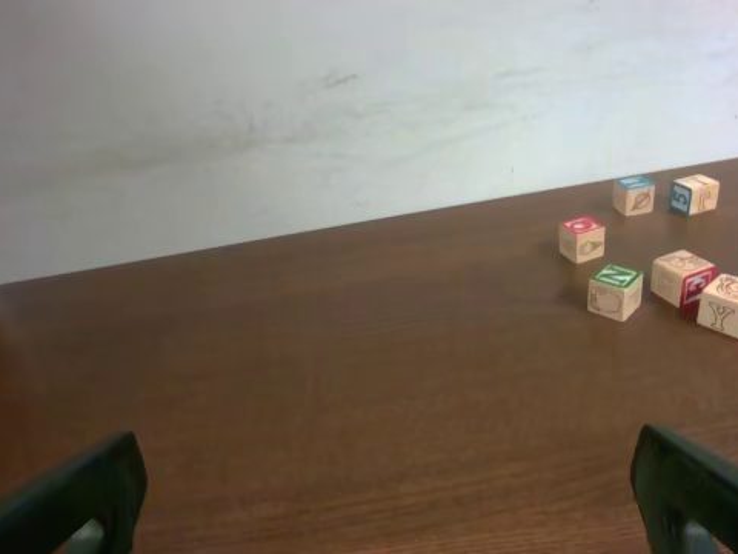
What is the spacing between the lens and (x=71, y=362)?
0.472 m

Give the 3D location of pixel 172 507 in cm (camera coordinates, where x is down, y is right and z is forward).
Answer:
(13.8, -11.8, 30.4)

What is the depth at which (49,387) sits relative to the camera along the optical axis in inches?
17.49

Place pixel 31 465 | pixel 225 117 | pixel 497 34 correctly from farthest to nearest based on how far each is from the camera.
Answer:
1. pixel 225 117
2. pixel 497 34
3. pixel 31 465

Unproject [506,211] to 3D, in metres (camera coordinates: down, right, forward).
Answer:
(-0.075, 0.159, 0.569)

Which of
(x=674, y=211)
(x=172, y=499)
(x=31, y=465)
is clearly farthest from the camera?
(x=674, y=211)

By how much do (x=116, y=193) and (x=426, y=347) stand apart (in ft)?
1.513

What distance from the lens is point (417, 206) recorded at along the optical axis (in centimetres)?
64.4

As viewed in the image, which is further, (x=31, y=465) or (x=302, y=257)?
(x=302, y=257)

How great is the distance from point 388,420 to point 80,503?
26.4cm

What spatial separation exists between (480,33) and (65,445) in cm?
55.3

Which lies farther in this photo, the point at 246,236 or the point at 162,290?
the point at 246,236

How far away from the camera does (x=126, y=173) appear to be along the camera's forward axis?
2.030 ft

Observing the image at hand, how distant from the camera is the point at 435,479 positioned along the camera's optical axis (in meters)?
0.281

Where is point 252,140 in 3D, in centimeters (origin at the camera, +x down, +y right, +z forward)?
(-16.2, -13.7, 60.1)

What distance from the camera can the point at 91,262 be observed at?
678 millimetres

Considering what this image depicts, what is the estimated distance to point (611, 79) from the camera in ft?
1.871

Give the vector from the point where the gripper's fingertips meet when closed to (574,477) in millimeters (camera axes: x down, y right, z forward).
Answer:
(75, 108, 169)

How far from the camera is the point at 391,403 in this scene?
34.0cm

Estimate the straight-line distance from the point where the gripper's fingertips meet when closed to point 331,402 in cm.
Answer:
26.7

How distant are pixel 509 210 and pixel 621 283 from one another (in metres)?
0.229

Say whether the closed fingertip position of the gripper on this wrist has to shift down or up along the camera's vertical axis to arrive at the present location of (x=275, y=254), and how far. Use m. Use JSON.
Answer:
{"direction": "up", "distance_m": 0.060}

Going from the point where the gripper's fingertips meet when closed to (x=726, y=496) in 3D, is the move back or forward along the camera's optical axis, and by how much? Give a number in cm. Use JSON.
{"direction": "back", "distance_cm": 2.8}

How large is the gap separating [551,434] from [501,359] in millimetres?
75

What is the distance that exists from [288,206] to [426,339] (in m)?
0.320

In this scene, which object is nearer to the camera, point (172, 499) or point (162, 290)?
point (172, 499)

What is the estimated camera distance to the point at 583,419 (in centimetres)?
29.5
